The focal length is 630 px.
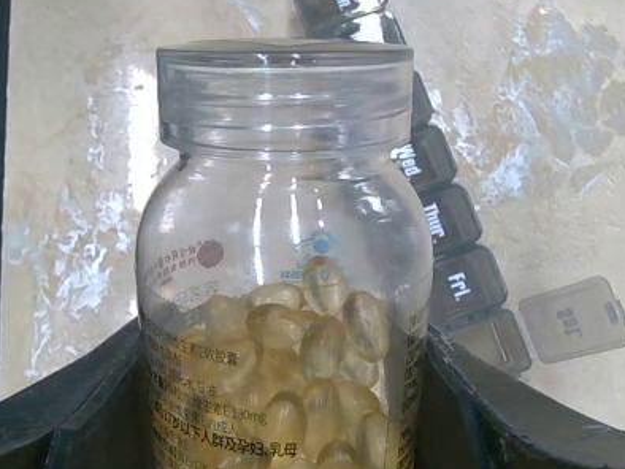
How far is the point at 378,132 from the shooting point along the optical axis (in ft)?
0.294

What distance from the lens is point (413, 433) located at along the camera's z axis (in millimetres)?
112

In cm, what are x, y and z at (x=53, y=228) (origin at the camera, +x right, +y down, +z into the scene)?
(-12.1, -0.3, 28.6)

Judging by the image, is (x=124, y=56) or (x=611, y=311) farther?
(x=124, y=56)

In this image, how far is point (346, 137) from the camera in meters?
0.087

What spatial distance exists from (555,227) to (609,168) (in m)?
0.040

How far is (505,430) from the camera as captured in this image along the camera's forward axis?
77mm

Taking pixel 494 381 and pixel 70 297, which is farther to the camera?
pixel 70 297

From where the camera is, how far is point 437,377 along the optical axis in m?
0.103

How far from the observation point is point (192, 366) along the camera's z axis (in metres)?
0.096

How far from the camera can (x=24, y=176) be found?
0.953 feet

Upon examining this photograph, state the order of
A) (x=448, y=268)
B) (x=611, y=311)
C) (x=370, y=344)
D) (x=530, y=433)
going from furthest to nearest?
1. (x=448, y=268)
2. (x=611, y=311)
3. (x=370, y=344)
4. (x=530, y=433)

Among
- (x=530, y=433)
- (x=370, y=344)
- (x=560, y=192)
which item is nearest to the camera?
(x=530, y=433)

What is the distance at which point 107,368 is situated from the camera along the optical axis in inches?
3.94

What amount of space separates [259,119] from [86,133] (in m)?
0.237

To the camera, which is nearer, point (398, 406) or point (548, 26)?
point (398, 406)

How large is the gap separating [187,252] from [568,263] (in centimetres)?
23.7

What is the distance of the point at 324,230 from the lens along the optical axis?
9.2 centimetres

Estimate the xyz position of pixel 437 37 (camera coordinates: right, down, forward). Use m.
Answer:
(0.061, -0.097, 0.309)

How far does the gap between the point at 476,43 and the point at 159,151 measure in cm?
16.3

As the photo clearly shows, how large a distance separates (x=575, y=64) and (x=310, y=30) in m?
0.131

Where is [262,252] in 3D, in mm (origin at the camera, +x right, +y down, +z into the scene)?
(-7, 3, 92)

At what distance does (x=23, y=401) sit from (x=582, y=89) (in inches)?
11.56
